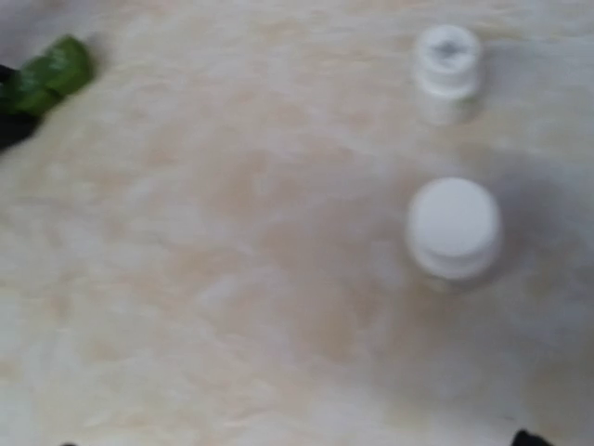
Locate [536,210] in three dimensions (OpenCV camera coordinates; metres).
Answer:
(0.113, -0.006, 0.204)

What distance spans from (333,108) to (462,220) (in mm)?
121

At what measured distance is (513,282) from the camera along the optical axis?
19.7 centimetres

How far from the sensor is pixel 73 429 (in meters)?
0.235

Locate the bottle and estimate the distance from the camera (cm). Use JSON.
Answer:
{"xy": [447, 60], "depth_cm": 18.6}

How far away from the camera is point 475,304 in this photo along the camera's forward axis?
7.83 inches

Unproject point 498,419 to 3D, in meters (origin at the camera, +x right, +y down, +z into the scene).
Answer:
(0.086, 0.082, 0.180)

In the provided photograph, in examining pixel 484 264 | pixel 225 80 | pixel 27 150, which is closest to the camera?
pixel 484 264

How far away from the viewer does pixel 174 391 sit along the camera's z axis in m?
0.226

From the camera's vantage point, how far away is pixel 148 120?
0.289 metres

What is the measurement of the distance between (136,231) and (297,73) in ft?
0.425

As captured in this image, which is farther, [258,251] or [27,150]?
[27,150]

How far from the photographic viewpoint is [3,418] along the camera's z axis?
252mm

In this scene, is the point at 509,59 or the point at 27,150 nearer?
the point at 509,59

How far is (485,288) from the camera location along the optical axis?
0.200 metres

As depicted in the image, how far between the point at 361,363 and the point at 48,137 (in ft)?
0.864

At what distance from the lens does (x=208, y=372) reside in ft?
0.736

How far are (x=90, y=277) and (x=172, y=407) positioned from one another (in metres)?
0.093
